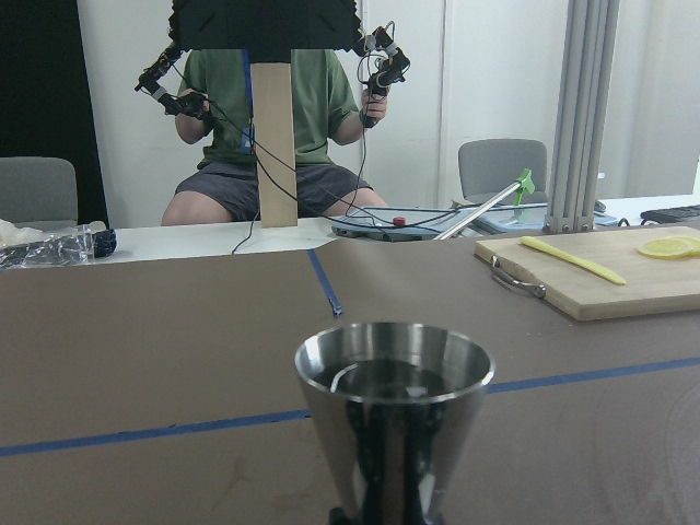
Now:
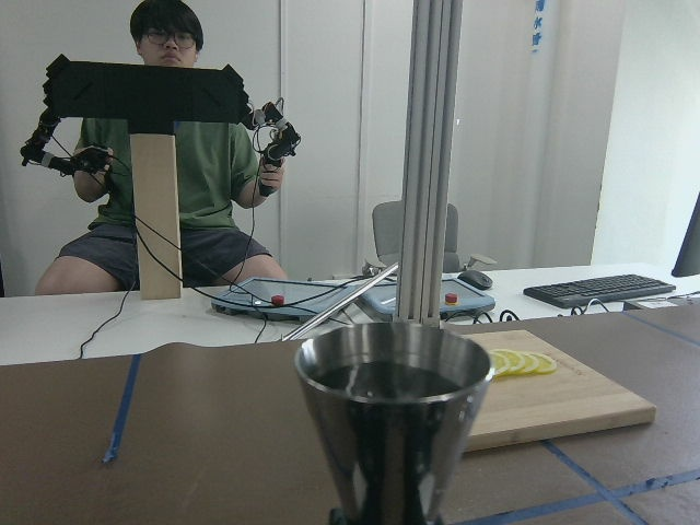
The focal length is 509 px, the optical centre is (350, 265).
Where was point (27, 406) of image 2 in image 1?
[237, 282]
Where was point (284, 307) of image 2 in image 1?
[407, 228]
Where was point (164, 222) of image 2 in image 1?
[283, 150]
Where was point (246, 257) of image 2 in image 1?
[350, 190]
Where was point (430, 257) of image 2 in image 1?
[588, 152]
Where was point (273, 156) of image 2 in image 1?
[383, 84]
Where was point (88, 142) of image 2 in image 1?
[190, 86]
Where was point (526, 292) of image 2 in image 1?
[644, 215]
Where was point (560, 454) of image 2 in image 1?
out of view
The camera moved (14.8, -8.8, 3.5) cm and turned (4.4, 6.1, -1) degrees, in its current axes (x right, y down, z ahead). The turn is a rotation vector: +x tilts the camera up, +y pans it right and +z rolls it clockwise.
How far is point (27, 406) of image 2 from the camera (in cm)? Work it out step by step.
Match in image 1: (237, 282)
Lens distortion: small
With the camera's turn undone = (237, 282) rotated by (-4.4, -6.1, 1) degrees = (177, 320)
Shift in x = 177 − 27 = 150 px
Pixels from centre = 177 − 350 = -173 px
Depth = (focal length × move right − pixels from centre × move ahead) ÷ shift = (509 × 14.8 − (-173) × 3.5) ÷ 150 = (7533.2 − (-605.5)) ÷ 150 = 8138.7 ÷ 150 = 54.3 cm
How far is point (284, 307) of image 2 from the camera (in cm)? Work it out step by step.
Match in image 1: (407, 228)
Lens distortion: small
With the camera's turn undone = (407, 228) rotated by (-4.4, -6.1, 1) degrees = (353, 268)
Shift in x = 353 − 284 = 69 px
Pixels from centre = 353 − 350 = 3 px
Depth = (focal length × move right − pixels from centre × move ahead) ÷ shift = (509 × 14.8 − 3 × 3.5) ÷ 69 = (7533.2 − 10.5) ÷ 69 = 7522.7 ÷ 69 = 109.0 cm
